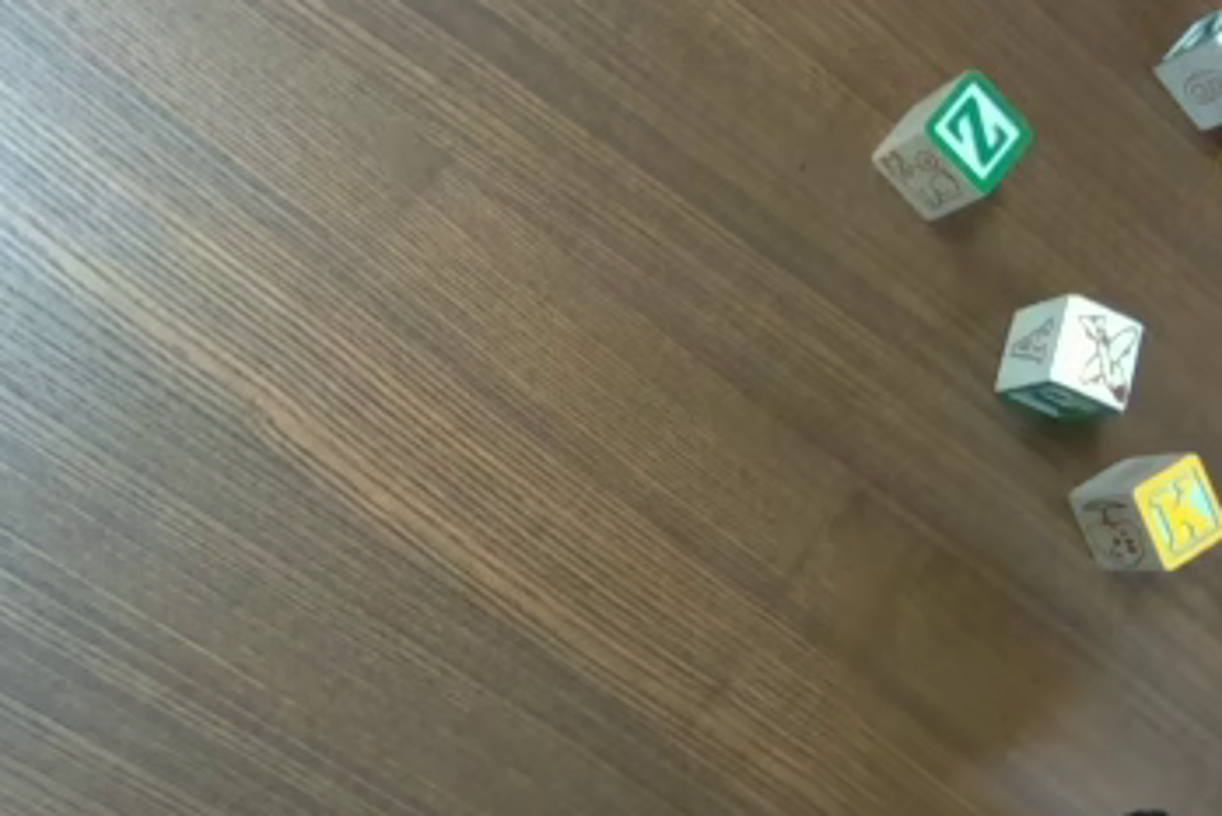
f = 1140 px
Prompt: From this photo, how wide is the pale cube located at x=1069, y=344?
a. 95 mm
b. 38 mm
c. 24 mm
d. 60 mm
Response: b

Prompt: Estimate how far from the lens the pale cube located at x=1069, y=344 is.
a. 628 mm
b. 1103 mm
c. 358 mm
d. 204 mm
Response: c

